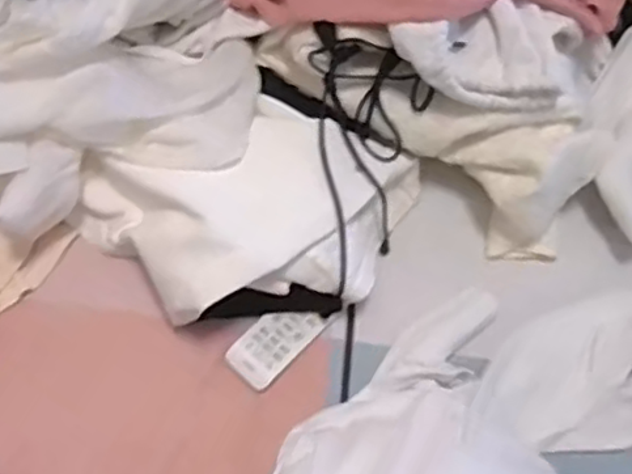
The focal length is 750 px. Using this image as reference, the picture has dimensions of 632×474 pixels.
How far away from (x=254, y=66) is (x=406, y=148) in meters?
0.155

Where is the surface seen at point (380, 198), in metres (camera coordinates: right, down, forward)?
(0.054, -0.035, 0.683)

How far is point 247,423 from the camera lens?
64.0cm

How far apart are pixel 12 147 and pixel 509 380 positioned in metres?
0.465

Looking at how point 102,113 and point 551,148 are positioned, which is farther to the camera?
point 551,148

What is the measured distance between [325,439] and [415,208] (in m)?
0.259

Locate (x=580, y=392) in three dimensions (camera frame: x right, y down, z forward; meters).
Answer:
(0.226, 0.135, 0.700)

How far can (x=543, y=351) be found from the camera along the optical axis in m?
0.704

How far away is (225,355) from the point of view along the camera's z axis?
2.168 ft

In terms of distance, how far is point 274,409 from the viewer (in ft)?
2.129

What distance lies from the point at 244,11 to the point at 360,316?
29.7cm

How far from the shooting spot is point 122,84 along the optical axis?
597mm

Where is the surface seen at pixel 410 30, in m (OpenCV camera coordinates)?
(0.073, -0.166, 0.621)

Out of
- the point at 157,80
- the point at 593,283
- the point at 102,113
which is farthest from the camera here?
the point at 593,283

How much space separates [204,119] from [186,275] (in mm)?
142

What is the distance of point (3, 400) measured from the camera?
0.598 m

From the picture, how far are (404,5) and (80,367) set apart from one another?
1.346 ft

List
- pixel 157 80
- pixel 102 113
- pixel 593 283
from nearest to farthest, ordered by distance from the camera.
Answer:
1. pixel 102 113
2. pixel 157 80
3. pixel 593 283

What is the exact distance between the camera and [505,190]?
0.696 metres

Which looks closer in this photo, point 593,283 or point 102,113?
point 102,113

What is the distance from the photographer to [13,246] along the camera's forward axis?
0.643 metres

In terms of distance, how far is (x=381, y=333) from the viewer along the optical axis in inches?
27.61

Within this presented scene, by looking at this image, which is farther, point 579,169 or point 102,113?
point 579,169
